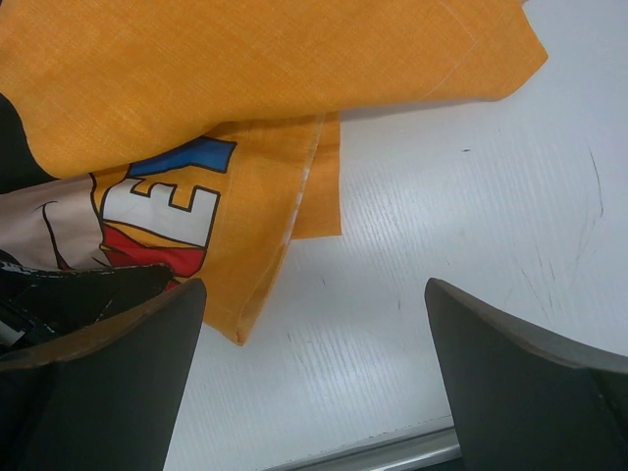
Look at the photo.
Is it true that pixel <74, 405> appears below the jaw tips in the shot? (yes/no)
Yes.
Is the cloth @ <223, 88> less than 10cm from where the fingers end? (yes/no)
No.
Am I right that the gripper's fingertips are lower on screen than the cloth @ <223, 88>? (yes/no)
Yes.
